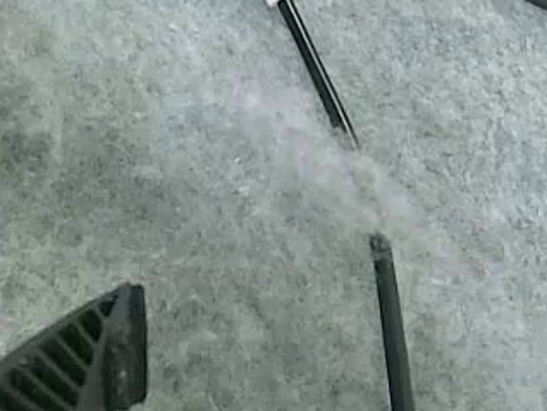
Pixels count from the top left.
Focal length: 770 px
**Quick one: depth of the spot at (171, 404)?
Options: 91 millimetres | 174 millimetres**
174 millimetres

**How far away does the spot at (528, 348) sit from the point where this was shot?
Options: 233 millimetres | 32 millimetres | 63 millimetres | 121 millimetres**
233 millimetres

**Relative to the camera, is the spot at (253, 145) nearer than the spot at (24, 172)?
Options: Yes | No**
No

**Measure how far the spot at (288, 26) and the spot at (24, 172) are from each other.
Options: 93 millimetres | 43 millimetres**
93 millimetres

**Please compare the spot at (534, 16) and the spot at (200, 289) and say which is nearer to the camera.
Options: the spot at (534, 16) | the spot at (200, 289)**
the spot at (200, 289)

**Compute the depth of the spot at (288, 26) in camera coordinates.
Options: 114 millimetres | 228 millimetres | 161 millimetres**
228 millimetres

